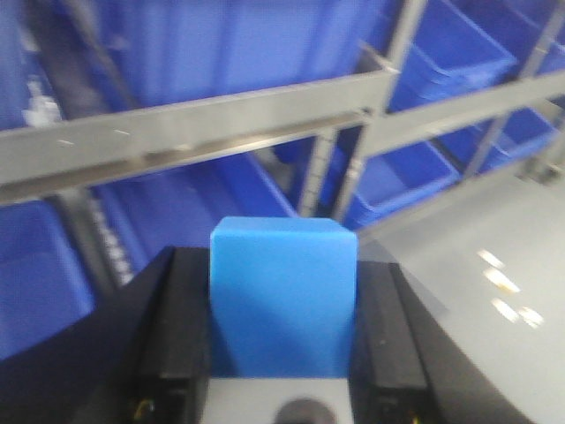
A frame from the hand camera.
**distance camera the spot at pixel (422,340)
I need it in inches. Reply in plain English.**
The picture puts the spot at pixel (422,340) at a depth of 3.6 inches.

**which one is more distant the spot at pixel (135,260) or the spot at pixel (317,339)
Reply in plain English.**
Looking at the spot at pixel (135,260) and the spot at pixel (317,339), the one further back is the spot at pixel (135,260).

**In the actual world, the spot at pixel (128,175) is how far from the spot at pixel (280,252), in inches? Reply in plain English.**
The Euclidean distance from the spot at pixel (128,175) to the spot at pixel (280,252) measures 20.5 inches.

**Camera-to-spot at pixel (280,252) range, in inches? Reply in plain English.**
The camera sees the spot at pixel (280,252) at a depth of 4.2 inches.

**So how far away from us is the spot at pixel (374,387) in this picture, in inches? Reply in plain English.**
The distance between the lens and the spot at pixel (374,387) is 3.1 inches.

**What's the camera depth reading for the spot at pixel (350,223), in inches? Reply in plain English.**
In camera coordinates, the spot at pixel (350,223) has a depth of 53.1 inches.

**What's the distance to the spot at pixel (128,175) from the camera position, in inches? Reply in plain English.**
From the viewpoint of this photo, the spot at pixel (128,175) is 23.2 inches away.

